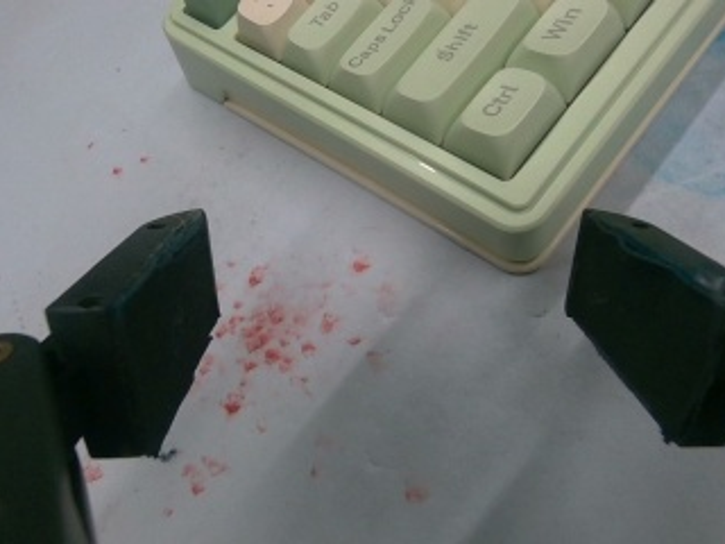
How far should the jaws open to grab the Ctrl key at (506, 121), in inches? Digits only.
0.9
